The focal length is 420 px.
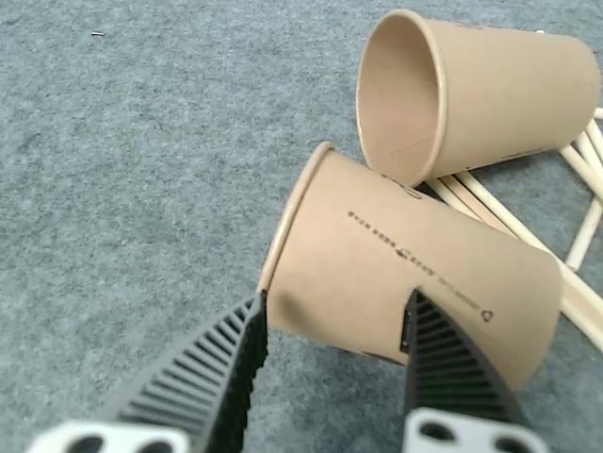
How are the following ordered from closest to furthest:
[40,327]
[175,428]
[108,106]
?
[175,428], [40,327], [108,106]

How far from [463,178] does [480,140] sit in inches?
1.51

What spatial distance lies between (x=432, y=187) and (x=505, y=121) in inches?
1.78

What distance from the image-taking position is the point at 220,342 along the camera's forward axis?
0.329 ft

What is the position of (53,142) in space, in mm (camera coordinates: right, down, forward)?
(-135, -47, 233)

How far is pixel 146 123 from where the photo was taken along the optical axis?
0.24 meters

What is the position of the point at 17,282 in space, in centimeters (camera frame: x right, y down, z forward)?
(-12.7, 2.4, 19.1)

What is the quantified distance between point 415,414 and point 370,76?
165mm

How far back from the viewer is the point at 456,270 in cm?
12.3

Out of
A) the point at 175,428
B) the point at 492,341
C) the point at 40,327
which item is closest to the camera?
the point at 175,428

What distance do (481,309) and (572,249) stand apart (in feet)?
0.30

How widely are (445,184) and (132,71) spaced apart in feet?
0.64

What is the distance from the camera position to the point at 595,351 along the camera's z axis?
166 millimetres

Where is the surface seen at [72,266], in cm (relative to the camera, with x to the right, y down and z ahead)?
(-10.4, 1.7, 19.4)

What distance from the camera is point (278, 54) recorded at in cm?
26.2

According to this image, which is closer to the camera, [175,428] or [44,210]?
[175,428]

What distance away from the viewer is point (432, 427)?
71 mm

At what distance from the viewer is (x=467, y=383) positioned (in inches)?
3.30

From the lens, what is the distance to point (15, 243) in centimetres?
20.2

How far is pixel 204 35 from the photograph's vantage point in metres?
0.28

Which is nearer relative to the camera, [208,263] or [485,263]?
[485,263]

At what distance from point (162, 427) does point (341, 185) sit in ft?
0.27

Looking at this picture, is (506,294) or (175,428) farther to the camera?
(506,294)
